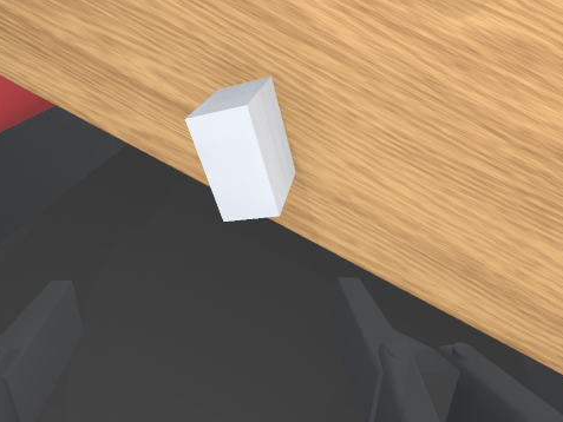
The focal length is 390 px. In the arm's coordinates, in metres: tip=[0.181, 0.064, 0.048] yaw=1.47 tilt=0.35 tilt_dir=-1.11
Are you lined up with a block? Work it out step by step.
Block: at (244, 150)
Where the gripper would land: (267, 179)
Gap right in the picture ~ -0.012 m
Gap up in the picture ~ 0.015 m
Picture right, in the arm's axes = (cos(yaw), sin(yaw)) = (cos(1.47), sin(1.47)) = (0.101, 0.995)
Picture up, in the arm's axes = (-sin(yaw), cos(yaw)) = (-0.995, 0.101)
Move = gap right * picture right + gap up * picture up = -0.012 * (0.101, 0.995) + 0.015 * (-0.995, 0.101) = (-0.016, -0.010) m
Goal = tip + move = (0.181, 0.064) + (-0.016, -0.010) = (0.165, 0.054) m
Length of the move = sqrt((-0.016)**2 + (-0.010)**2) = 0.019 m
Lined up (within 0.02 m)? 0.019 < 0.02, so yes
